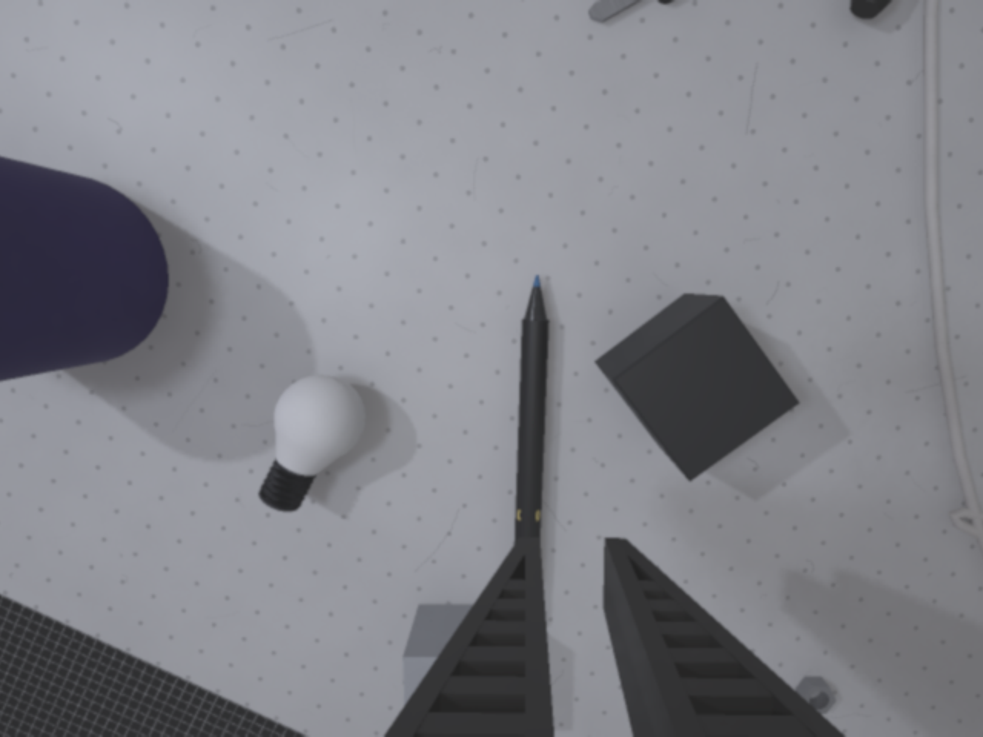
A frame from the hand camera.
How far should the end effector advance along its axis to be level with the bulb at [311, 436] in mm? Roughly is fine. Answer in a sentence.

Moving straight along its axis, the tool tip reaches the level of the bulb at [311, 436] after 81 mm.

The nut at [816, 687] — how much sideways and how much up or down to line up in mm? Roughly is fine. Answer in a sentence.

Pointing the fingers straight at the nut at [816, 687] calls for a shift of 114 mm right and 108 mm down.

What is the two-direction offset between the gripper axis and the pen at [532, 416] in mm? Roughly is fine. Answer in a sentence.

The gripper is lined up with the pen at [532, 416] once it moves 7 mm left and 11 mm up.

